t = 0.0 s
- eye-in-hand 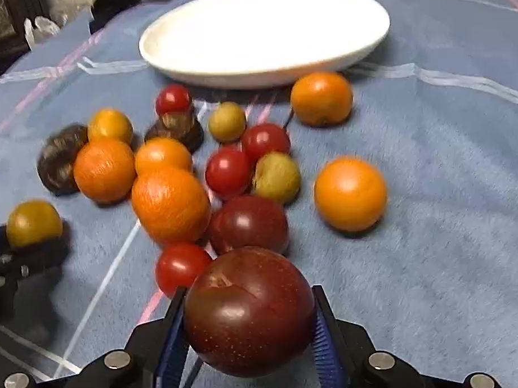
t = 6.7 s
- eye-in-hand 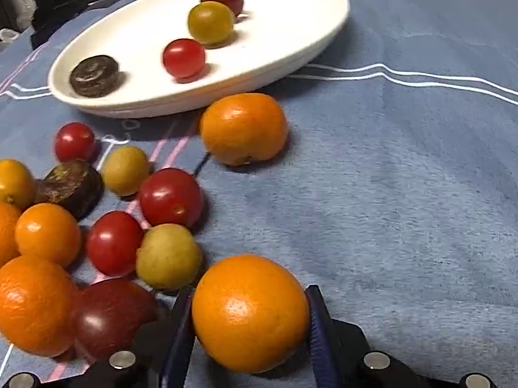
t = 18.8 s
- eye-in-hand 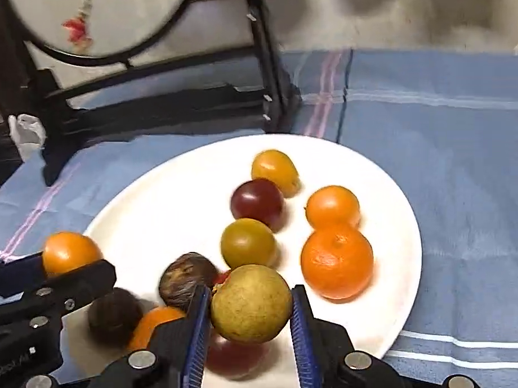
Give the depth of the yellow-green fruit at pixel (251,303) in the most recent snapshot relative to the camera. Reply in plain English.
The yellow-green fruit at pixel (251,303) in the most recent snapshot lies at roughly 10.5 cm from the camera.
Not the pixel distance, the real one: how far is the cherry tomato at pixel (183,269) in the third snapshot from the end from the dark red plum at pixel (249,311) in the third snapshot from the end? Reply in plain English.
A string stretched from the cherry tomato at pixel (183,269) in the third snapshot from the end to the dark red plum at pixel (249,311) in the third snapshot from the end would measure 6.5 cm.
